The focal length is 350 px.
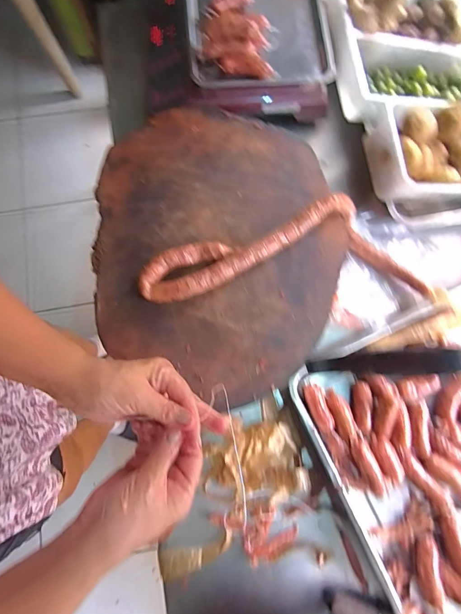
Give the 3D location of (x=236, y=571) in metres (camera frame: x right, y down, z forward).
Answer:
(0.007, 0.377, 0.555)

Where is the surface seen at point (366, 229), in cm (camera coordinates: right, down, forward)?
(25.2, -14.8, 64.6)

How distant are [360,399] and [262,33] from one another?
605 millimetres

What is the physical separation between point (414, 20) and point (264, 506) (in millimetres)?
879

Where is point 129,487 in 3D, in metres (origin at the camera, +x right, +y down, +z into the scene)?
(-0.088, 0.153, 0.320)

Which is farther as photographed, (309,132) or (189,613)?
(309,132)

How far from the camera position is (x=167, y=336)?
505 millimetres

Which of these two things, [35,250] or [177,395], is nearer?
[177,395]

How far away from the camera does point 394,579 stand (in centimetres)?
54.2

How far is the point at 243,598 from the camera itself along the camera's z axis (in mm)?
557

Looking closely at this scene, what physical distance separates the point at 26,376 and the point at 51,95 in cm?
140.3

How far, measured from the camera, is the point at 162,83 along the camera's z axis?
0.571 metres

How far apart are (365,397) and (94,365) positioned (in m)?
0.432

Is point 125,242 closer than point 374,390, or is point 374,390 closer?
point 125,242

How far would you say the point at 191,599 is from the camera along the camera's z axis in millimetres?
551

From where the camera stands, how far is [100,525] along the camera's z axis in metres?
0.306

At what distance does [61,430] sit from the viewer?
519 millimetres

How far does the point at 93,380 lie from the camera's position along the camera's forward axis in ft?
1.060

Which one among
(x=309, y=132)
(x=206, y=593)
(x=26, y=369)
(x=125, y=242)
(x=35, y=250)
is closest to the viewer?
(x=26, y=369)

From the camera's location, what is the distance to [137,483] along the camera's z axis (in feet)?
1.050

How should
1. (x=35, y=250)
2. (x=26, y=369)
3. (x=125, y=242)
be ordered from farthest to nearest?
1. (x=35, y=250)
2. (x=125, y=242)
3. (x=26, y=369)

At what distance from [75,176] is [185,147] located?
1.011 metres

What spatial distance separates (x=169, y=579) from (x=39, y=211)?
1.185 metres
